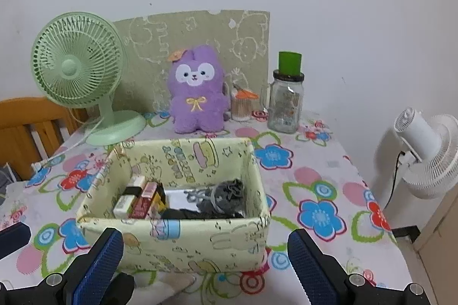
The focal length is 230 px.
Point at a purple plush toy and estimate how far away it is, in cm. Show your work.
Location: (197, 91)
Edge pixels: (170, 92), (223, 87)
Apparent size = sqrt((223 - 170)^2 + (92 - 87)^2) = 53 px
Physical size: about 12.4 cm
Distance = focal length * physical size / apparent size = 230 * 12.4 / 53 = 53.8 cm
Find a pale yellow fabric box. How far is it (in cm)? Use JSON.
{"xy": [206, 246], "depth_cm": 21.7}
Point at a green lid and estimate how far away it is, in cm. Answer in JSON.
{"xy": [290, 63], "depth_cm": 43.9}
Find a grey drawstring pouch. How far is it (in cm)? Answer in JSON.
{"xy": [225, 193], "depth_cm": 29.1}
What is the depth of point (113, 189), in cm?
29.2
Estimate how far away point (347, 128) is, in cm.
64.2
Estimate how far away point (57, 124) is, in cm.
69.5
